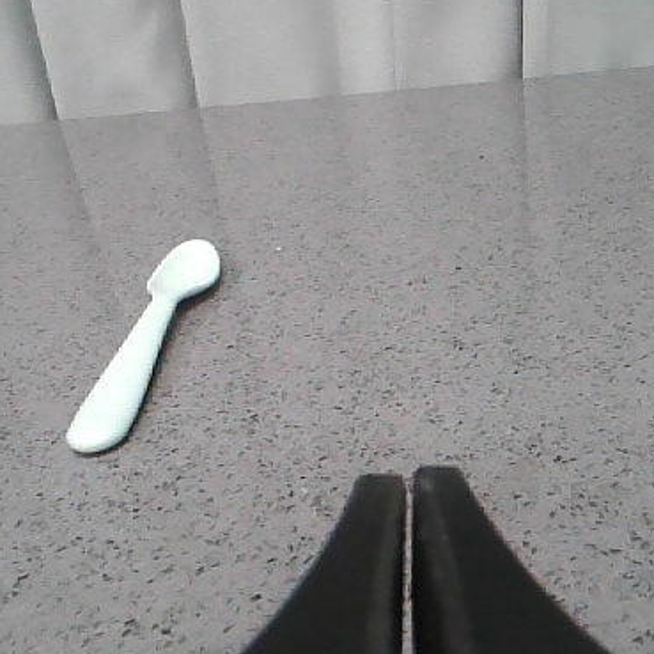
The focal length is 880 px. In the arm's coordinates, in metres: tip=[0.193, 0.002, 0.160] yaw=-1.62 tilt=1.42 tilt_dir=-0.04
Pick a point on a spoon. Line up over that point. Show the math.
Spoon: at (144, 348)
Where the gripper would land: below the picture
Gap right in the picture ≈ -0.107 m
Gap up in the picture ≈ 0.213 m
Picture right, in the arm's axes = (cos(yaw), sin(yaw)) = (cos(-1.62), sin(-1.62)) = (-0.049, -0.999)
Picture up, in the arm's axes = (-sin(yaw), cos(yaw)) = (0.999, -0.049)
Move = gap right · picture right + gap up · picture up = -0.107 · (-0.049, -0.999) + 0.213 · (0.999, -0.049) = (0.218, 0.096) m
New position = tip + move = (0.193, 0.002) + (0.218, 0.096) = (0.411, 0.098) m
Distance to move = √(0.218² + 0.096²) = 0.238 m
Lined up before the move (within 0.02 m)? 0.238 ≥ 0.02, so no
